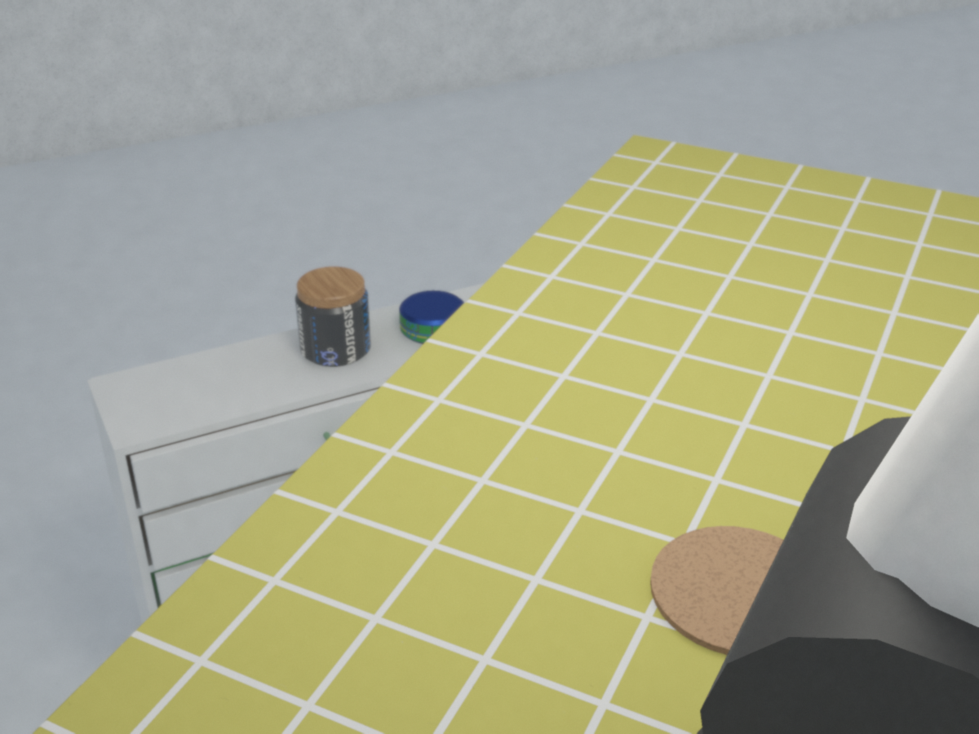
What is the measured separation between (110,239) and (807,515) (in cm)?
248.7

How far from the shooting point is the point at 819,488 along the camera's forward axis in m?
0.388

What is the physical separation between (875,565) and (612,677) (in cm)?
21.7

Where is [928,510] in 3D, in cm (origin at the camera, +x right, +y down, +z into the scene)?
(11.7, 3.8, 30.4)

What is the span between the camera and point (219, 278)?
248.5 centimetres

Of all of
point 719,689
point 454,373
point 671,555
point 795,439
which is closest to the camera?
point 719,689

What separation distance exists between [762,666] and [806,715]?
1.9 centimetres

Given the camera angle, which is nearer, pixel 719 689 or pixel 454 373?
pixel 719 689

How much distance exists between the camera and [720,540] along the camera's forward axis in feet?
1.928

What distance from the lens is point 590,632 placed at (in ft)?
1.769

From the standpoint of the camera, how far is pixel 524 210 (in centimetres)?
278.3

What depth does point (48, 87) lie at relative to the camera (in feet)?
9.608

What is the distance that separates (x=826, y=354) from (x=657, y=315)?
0.377 ft

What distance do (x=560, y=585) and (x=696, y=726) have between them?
102mm

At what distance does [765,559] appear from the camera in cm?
57.6

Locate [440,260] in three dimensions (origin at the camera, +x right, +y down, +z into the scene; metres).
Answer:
(-0.109, -0.239, 2.561)

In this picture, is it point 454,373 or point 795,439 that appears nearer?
point 795,439

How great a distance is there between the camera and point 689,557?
57.7 centimetres

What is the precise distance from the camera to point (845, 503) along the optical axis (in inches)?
14.16

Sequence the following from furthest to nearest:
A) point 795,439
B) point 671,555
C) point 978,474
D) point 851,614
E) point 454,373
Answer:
point 454,373 → point 795,439 → point 671,555 → point 851,614 → point 978,474

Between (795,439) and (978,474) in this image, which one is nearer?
(978,474)

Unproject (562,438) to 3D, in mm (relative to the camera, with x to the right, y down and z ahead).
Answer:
(43, 42, 666)

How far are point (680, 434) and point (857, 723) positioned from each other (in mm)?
361
